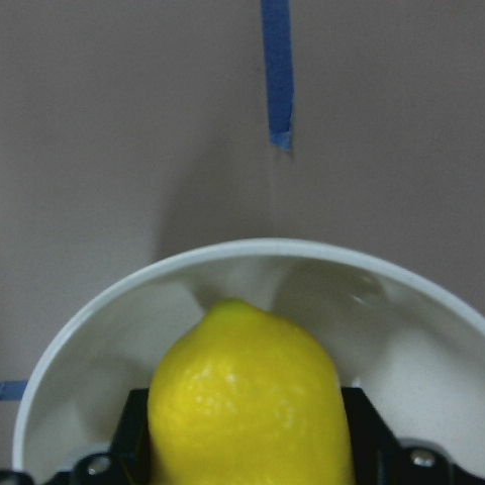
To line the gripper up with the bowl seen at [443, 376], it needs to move 7.7 cm right.
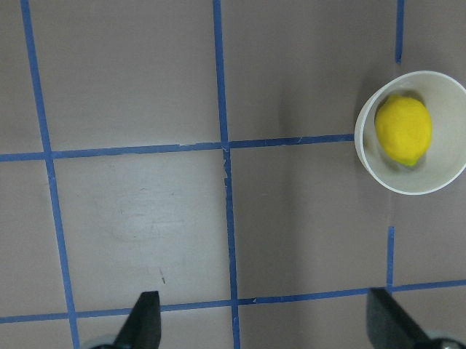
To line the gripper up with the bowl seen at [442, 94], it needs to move 24.6 cm right.
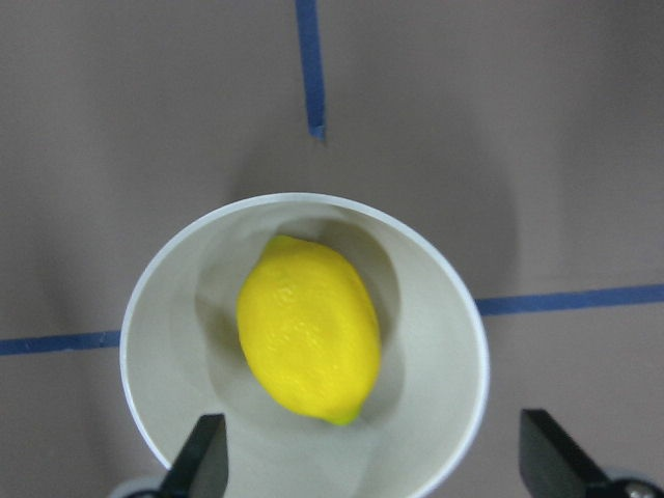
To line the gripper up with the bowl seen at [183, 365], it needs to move 8.4 cm left.
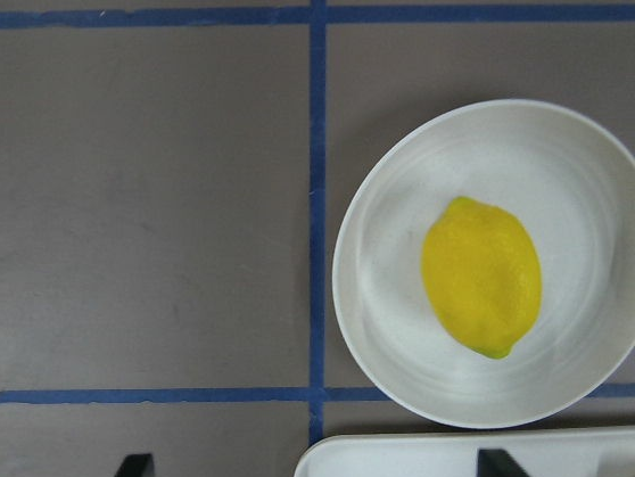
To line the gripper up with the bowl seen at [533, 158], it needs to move 14.4 cm right.
